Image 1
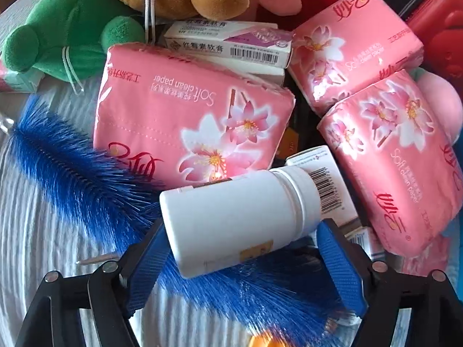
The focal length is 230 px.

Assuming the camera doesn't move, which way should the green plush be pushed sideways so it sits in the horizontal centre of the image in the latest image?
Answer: Right
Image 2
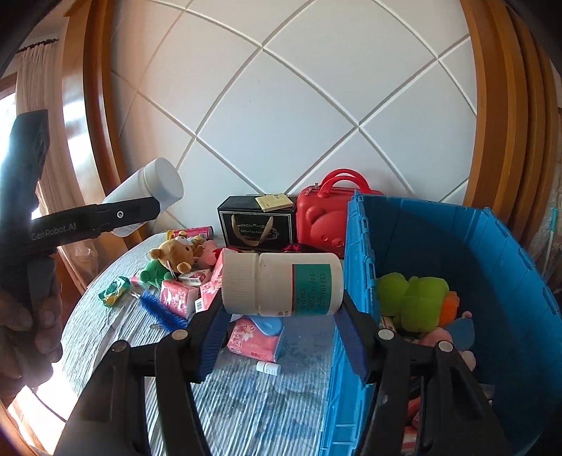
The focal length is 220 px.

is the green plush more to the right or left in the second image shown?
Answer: Right
